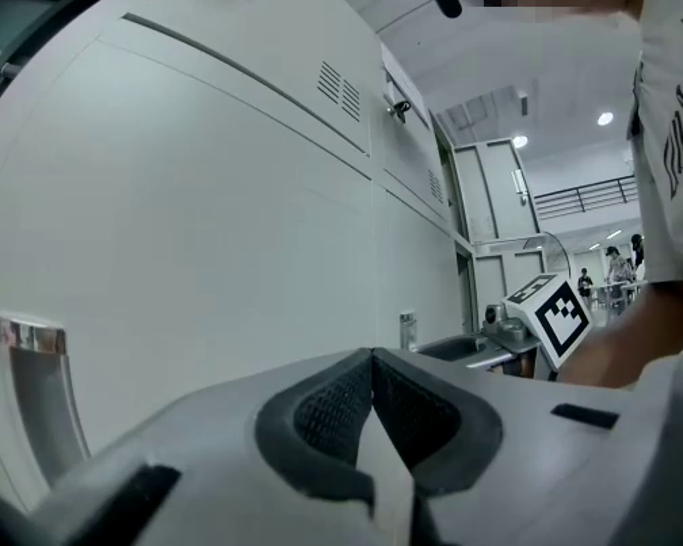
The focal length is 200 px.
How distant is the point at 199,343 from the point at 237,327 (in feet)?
0.068

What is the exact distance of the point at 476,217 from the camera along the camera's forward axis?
611 mm

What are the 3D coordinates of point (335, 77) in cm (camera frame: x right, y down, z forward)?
(-1.4, -22.1, 17.3)

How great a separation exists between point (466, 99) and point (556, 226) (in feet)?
18.663

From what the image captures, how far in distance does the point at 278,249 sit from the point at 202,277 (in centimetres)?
4.6

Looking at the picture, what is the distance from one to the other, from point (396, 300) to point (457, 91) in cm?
172.3

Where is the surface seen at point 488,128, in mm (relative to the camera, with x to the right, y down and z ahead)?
(3413, -3379, 3321)

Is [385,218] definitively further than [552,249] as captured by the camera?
No

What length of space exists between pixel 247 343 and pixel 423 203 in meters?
0.314

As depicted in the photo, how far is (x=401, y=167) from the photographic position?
0.873 feet

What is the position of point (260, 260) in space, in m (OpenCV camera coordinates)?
(-0.047, -0.006, 0.117)

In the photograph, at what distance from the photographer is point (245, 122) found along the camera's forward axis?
0.357ft

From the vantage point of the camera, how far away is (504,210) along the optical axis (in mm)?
555

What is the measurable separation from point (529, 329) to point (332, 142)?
0.257 meters

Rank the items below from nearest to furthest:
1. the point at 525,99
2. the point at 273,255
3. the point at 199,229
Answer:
the point at 199,229
the point at 273,255
the point at 525,99

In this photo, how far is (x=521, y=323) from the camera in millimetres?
154

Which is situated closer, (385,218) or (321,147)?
(321,147)

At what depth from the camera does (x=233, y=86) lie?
99 mm

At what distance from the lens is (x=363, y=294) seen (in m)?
0.179

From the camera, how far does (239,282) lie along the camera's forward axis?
4.22 inches

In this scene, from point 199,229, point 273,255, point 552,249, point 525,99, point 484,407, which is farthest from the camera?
point 552,249

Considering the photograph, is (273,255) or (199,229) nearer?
(199,229)

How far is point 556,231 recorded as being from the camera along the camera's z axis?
376.1cm
